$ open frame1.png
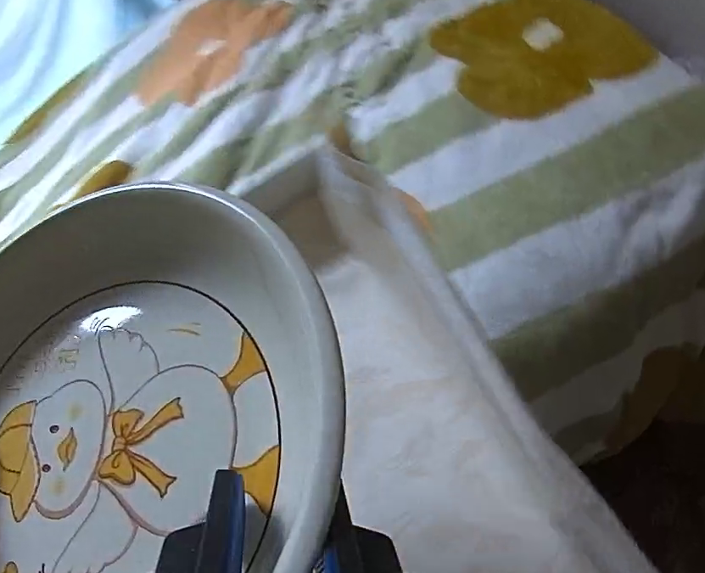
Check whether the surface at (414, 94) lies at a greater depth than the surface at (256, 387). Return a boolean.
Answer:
true
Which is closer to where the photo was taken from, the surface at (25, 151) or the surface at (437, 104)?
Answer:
the surface at (437, 104)
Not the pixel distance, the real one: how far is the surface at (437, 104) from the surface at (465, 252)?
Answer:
20 centimetres
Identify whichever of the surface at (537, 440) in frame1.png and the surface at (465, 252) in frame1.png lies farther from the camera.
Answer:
the surface at (465, 252) in frame1.png
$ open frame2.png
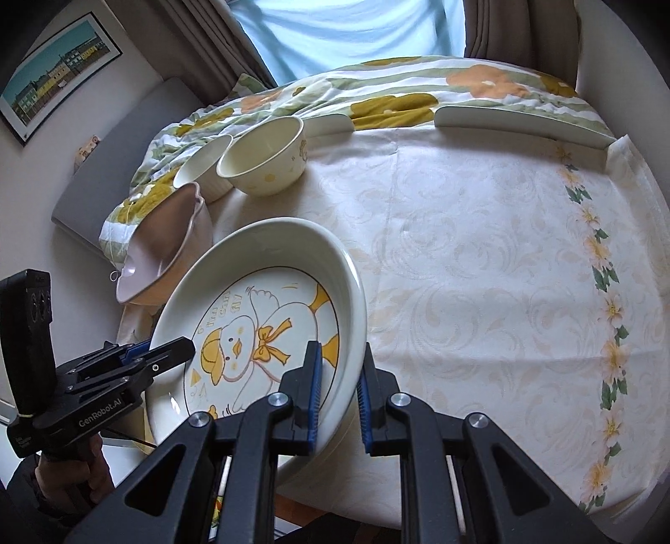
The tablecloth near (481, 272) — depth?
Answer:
18 centimetres
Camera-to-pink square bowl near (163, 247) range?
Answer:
31 centimetres
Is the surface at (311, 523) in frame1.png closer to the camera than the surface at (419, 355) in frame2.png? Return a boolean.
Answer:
true
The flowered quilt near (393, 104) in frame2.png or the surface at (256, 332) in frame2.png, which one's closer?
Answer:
the surface at (256, 332) in frame2.png
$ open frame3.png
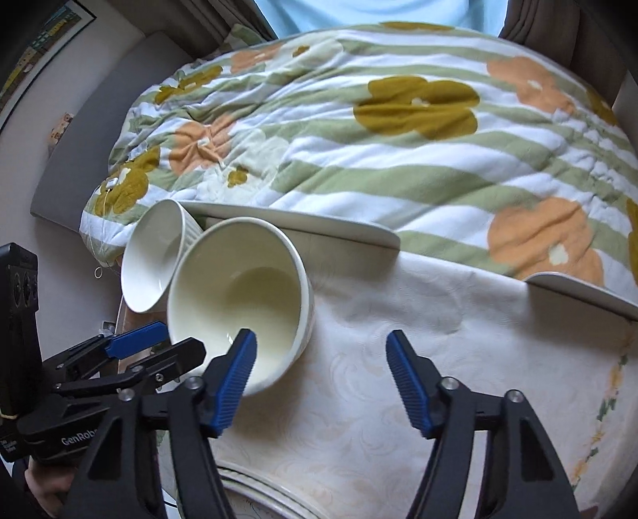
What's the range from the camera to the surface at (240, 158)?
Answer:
52 centimetres
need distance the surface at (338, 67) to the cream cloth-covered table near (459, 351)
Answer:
73 centimetres
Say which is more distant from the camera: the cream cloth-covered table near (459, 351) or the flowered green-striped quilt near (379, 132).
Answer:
the flowered green-striped quilt
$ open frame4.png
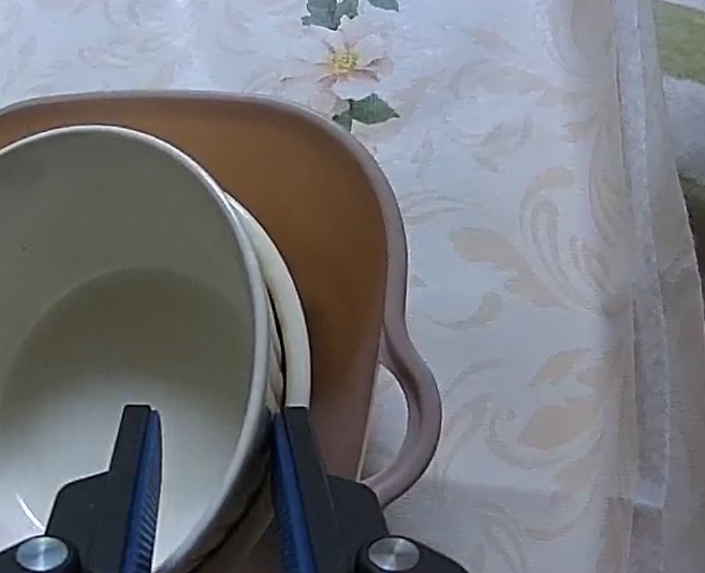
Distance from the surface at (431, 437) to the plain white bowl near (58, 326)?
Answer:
9 centimetres
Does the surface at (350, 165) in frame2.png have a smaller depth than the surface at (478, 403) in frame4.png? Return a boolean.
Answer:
false
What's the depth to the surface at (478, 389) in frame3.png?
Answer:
13 centimetres
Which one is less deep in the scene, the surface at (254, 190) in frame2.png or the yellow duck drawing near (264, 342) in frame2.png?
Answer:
the yellow duck drawing near (264, 342) in frame2.png
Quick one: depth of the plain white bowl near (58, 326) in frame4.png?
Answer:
14 centimetres
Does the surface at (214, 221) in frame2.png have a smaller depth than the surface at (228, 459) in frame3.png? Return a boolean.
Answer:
false
